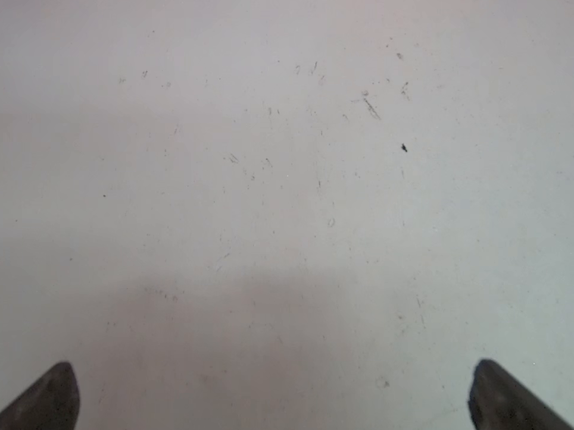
Prompt: Report the depth difference of point (249, 188) with respect to point (411, 402). (Unit: millimeters) Roughly is fine.
Response: 42mm

Prompt: Estimate the distance from the camera to point (52, 278). (Unit: millimeters) Roughly is fine.
Response: 172mm

Prompt: Along the viewing direction, how far away is point (172, 405), in millimeters? Roughly is fine.
Response: 152mm

Prompt: Depth reading at point (423, 335), in millimeters? Roughly is fine.
Response: 170mm

